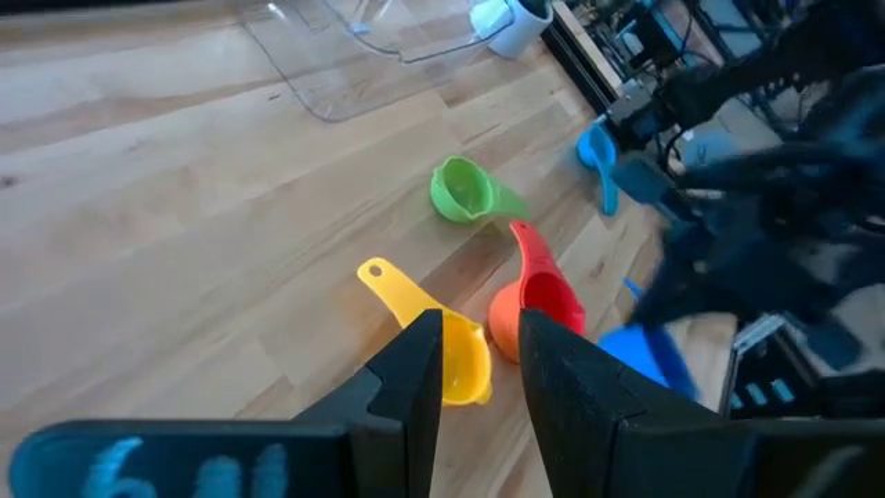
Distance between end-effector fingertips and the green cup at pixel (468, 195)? 37.3 cm.
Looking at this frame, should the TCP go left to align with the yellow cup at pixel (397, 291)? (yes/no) Yes.
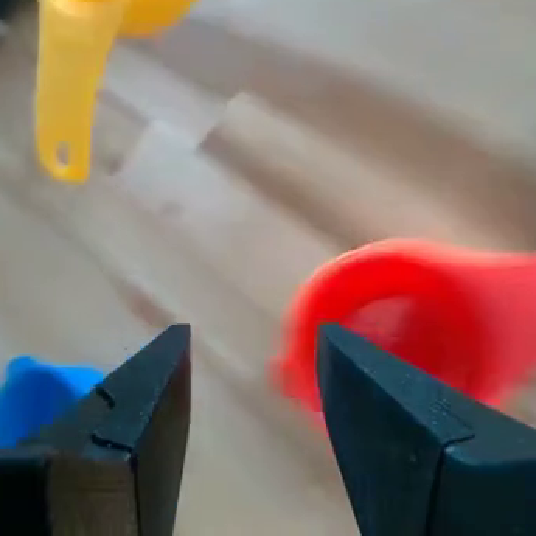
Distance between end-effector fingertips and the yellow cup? 14.7 cm.
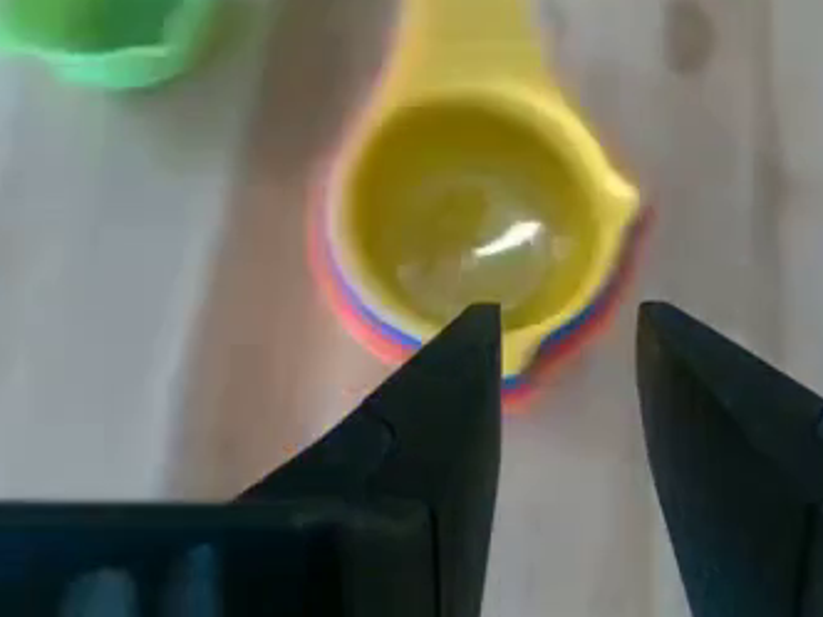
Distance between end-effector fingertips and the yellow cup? 11.4 cm.
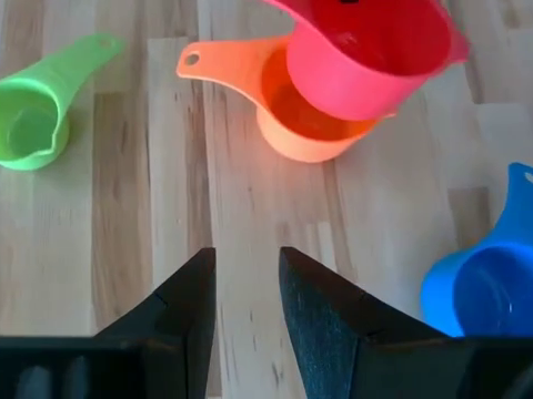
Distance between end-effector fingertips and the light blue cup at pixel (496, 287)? 23.3 cm.
